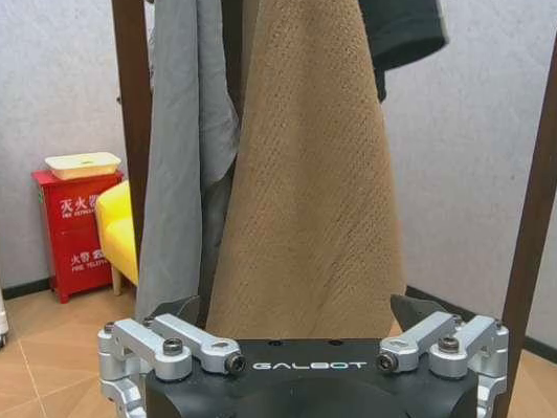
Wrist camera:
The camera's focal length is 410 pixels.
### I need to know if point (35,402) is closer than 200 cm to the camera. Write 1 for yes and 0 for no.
1

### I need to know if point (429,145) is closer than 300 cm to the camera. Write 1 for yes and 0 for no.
1

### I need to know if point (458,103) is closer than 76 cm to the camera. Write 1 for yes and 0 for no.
0

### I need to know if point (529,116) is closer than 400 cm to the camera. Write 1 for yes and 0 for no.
1

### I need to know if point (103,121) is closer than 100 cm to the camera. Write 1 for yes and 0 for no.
0

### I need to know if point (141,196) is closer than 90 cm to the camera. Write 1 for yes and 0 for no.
1

